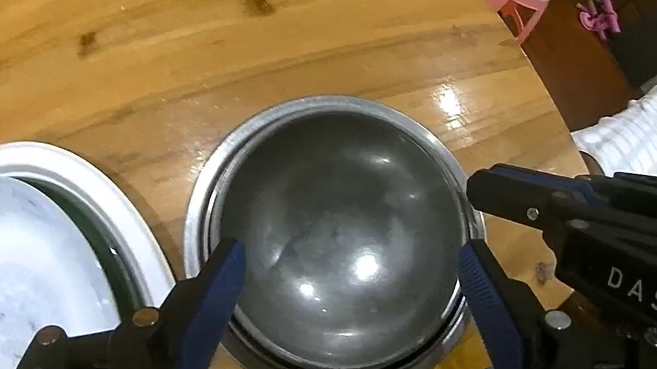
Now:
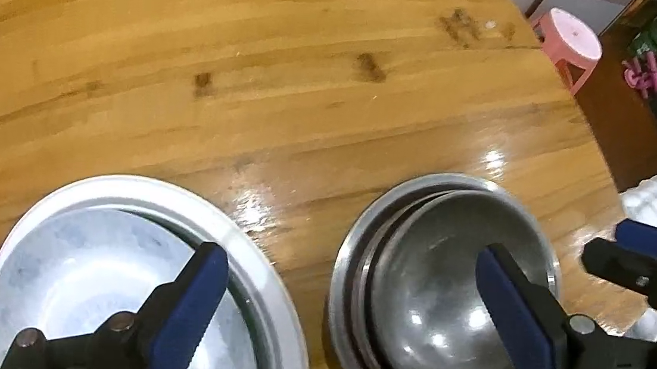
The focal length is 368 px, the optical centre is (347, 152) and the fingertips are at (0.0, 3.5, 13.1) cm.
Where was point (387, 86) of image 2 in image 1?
[277, 18]
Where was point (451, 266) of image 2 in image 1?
[326, 202]
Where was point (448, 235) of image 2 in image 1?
[313, 163]
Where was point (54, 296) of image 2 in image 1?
out of view
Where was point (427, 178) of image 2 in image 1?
[305, 101]
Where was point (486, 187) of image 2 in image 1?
[374, 108]
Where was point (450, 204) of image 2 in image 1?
[310, 123]
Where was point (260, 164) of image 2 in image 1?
[139, 113]
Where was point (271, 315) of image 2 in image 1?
[142, 271]
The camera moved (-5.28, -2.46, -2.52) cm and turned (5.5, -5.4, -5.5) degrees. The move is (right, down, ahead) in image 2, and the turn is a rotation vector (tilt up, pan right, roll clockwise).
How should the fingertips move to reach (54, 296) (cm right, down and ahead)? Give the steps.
Same point in image 1: out of view, so can't triangulate
Estimated depth ≈ 16.2 cm
Right of the camera ≈ -18.4 cm
Down from the camera ≈ 9.1 cm
Offset = (right, down, depth) − fingertips = (-18.4, 9.1, 16.2) − (0.0, 3.5, 13.1) = (-18.4, 5.6, 3.1) cm
Would the fingertips close on that exact spot? no
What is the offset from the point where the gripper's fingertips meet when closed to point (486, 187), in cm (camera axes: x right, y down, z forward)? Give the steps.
Same point in image 1: (374, 108)
Lens distortion: too large to triangulate
Estimated depth ≈ 22.0 cm
Right of the camera ≈ 8.8 cm
Down from the camera ≈ 2.3 cm
Offset = (right, down, depth) − fingertips = (8.8, 2.3, 22.0) − (0.0, 3.5, 13.1) = (8.8, -1.2, 8.9) cm
Would the fingertips close on that exact spot? no
